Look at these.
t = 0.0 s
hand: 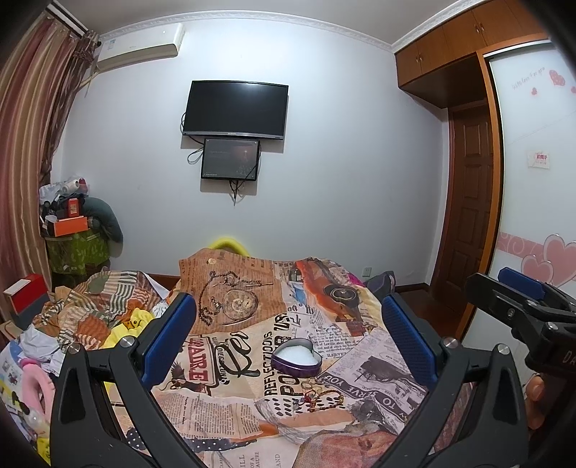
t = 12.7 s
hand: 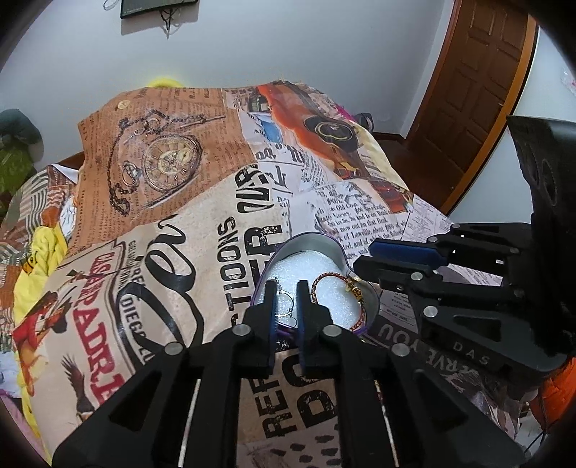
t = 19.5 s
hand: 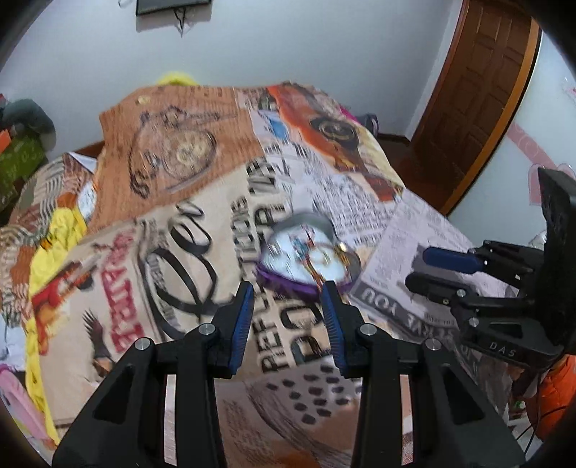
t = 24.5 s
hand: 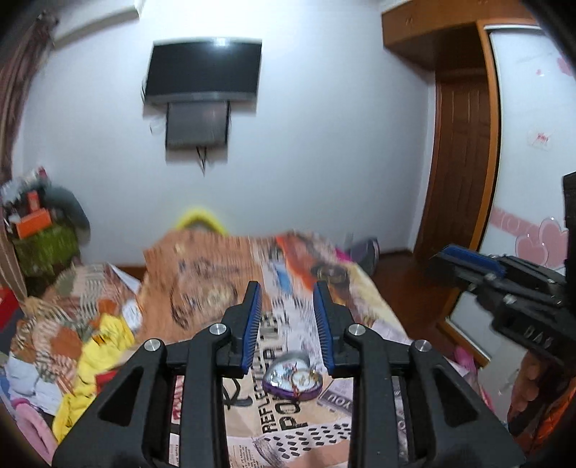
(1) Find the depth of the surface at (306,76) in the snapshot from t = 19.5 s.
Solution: 3.9 ft
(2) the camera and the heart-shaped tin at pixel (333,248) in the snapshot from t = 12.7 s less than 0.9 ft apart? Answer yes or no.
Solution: Yes
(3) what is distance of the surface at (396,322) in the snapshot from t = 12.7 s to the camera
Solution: 0.6 ft
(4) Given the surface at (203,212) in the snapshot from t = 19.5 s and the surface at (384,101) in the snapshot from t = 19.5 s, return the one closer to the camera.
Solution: The surface at (203,212) in the snapshot from t = 19.5 s
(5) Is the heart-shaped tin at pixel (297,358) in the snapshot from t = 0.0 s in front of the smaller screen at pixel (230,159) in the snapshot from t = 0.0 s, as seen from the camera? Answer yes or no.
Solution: Yes
